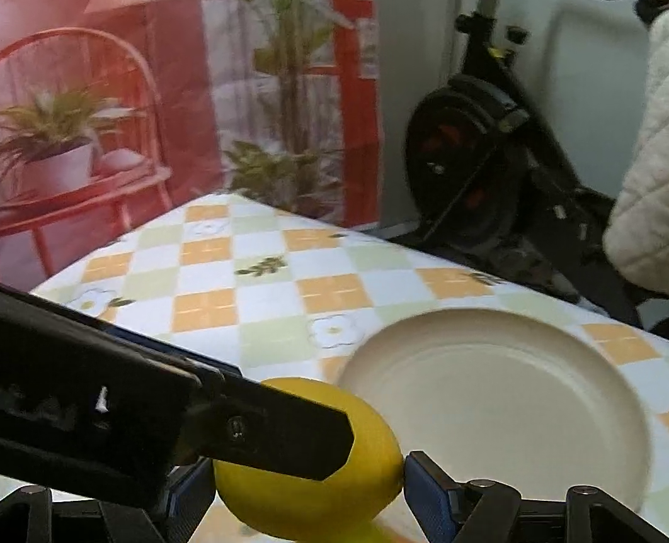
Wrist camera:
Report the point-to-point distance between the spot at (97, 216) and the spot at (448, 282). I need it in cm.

75.7

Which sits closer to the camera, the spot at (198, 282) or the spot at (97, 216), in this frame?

spot at (198, 282)

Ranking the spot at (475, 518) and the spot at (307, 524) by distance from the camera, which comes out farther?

spot at (307, 524)

